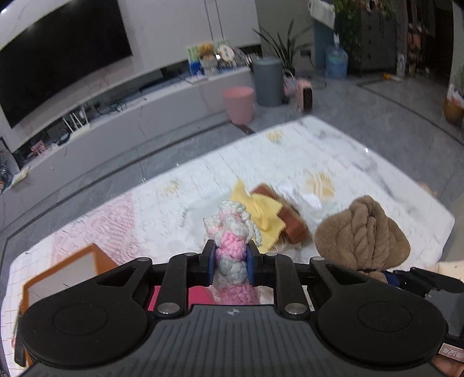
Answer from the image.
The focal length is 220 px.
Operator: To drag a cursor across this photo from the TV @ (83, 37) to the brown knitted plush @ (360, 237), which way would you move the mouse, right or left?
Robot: right
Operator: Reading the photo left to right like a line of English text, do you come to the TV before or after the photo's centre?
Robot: before
